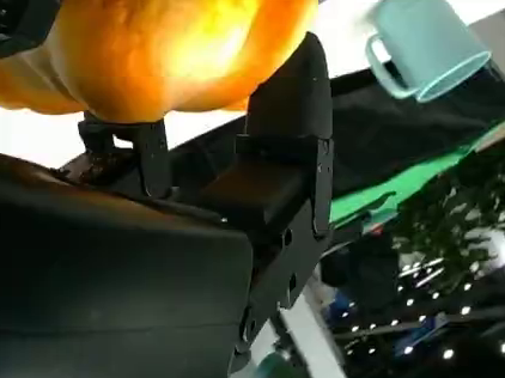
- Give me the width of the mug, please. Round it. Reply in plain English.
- It measures about 9 centimeters.
